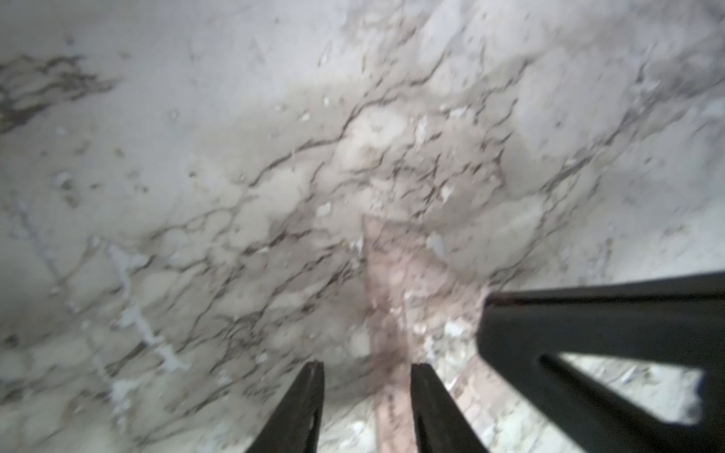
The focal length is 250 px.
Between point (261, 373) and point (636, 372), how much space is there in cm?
20.3

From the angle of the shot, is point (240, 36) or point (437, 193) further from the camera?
point (437, 193)

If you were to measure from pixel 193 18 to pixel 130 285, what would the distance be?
0.082 m

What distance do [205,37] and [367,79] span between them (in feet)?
0.176

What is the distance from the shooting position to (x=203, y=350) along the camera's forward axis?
0.089m

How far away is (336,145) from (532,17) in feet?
0.329

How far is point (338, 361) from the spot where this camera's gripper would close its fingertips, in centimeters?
1.3

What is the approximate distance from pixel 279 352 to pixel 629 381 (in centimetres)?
19.5

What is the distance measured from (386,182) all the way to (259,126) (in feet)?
0.160

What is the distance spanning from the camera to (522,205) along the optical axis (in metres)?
0.116

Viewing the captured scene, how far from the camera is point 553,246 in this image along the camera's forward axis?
0.123 meters

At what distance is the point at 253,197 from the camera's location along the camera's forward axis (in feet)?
0.290

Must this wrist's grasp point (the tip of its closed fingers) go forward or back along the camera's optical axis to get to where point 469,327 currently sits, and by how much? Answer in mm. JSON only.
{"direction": "forward", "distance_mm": 20}

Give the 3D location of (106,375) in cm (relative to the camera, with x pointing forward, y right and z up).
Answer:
(8.3, -8.5, -4.4)

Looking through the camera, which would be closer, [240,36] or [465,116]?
[240,36]

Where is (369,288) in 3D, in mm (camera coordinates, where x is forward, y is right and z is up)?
(102, 1, -22)

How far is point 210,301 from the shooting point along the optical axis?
8.8 centimetres

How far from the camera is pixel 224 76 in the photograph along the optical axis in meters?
0.083

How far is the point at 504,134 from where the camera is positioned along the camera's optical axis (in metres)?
0.110

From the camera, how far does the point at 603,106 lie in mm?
122

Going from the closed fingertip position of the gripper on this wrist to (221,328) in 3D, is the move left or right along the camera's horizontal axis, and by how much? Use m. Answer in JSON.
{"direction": "left", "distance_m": 0.051}

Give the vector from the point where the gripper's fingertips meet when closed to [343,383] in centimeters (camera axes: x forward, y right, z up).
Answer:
(0.8, -0.9, -0.7)

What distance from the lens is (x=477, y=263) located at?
0.113 metres

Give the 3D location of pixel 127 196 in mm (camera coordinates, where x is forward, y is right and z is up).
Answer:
(80, -75, 10)
